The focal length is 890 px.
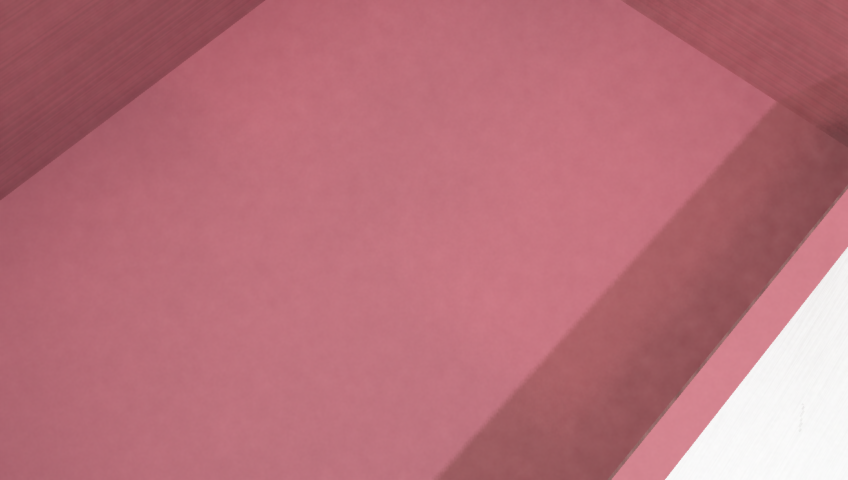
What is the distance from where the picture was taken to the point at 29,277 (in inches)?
9.03

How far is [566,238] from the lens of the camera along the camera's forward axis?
0.775 feet

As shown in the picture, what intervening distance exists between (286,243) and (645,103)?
0.110 metres

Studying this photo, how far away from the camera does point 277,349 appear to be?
221 mm

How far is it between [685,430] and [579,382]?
0.234ft

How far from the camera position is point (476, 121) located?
0.253 meters

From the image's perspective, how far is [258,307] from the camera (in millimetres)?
226

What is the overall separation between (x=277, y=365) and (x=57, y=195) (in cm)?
7.9

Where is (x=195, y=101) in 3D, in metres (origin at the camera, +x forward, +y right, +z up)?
(0.256, -0.065, 0.040)

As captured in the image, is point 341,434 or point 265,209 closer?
point 341,434

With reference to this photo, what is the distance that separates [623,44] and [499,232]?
7.5 cm

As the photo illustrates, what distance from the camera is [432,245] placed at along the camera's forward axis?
23.5cm

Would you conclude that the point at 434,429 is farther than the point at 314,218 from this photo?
No

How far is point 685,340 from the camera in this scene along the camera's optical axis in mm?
223

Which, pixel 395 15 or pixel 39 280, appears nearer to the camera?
pixel 39 280

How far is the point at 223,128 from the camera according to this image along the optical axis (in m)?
0.251

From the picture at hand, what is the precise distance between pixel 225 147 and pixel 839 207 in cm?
15.7

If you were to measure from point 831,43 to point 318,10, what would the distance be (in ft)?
0.475

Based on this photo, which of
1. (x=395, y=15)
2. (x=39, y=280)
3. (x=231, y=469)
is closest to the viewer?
(x=231, y=469)

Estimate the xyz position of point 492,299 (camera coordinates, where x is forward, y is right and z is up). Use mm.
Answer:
(228, 18, -15)

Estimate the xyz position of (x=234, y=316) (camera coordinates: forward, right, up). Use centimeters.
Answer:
(22.5, -4.8, -1.9)

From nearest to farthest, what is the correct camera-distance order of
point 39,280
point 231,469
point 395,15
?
point 231,469, point 39,280, point 395,15

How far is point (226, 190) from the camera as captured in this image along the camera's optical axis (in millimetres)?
242
